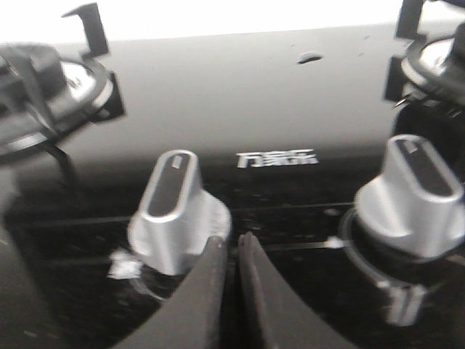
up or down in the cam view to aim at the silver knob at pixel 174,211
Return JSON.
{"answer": "up"}
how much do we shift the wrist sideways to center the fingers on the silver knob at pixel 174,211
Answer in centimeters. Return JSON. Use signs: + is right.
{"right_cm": -2.0}
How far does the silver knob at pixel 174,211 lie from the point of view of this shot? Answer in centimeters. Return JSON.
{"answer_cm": 12.7}
